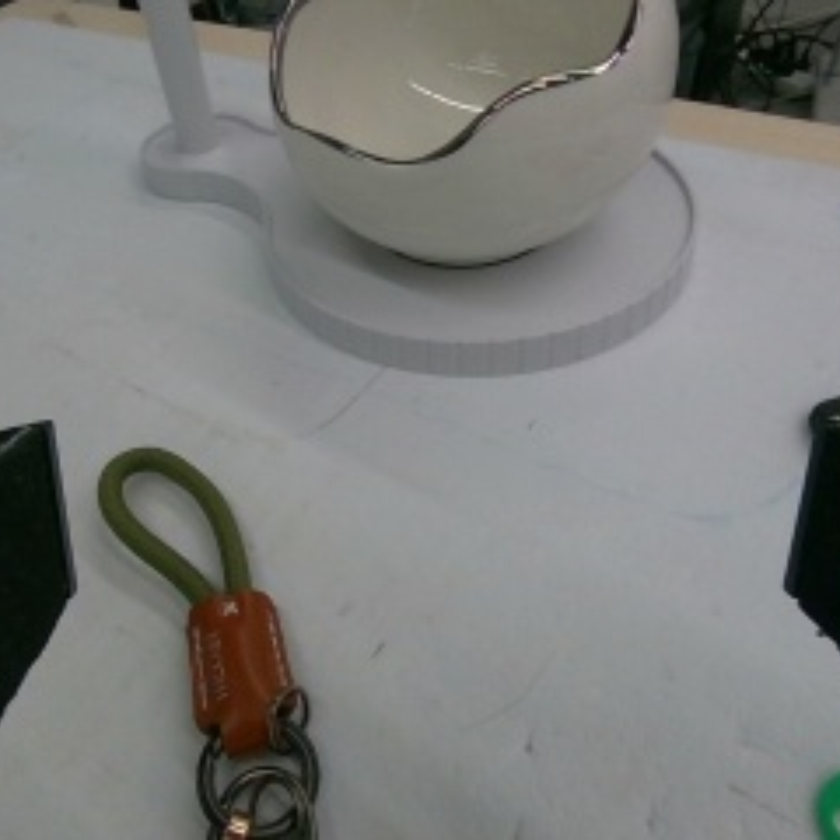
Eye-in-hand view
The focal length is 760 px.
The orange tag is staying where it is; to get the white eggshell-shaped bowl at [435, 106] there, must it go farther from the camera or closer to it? Closer
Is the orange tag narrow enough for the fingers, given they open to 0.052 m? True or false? True
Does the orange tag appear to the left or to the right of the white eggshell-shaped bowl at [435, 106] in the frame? Left
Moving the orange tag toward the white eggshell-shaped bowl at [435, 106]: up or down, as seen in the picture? Up
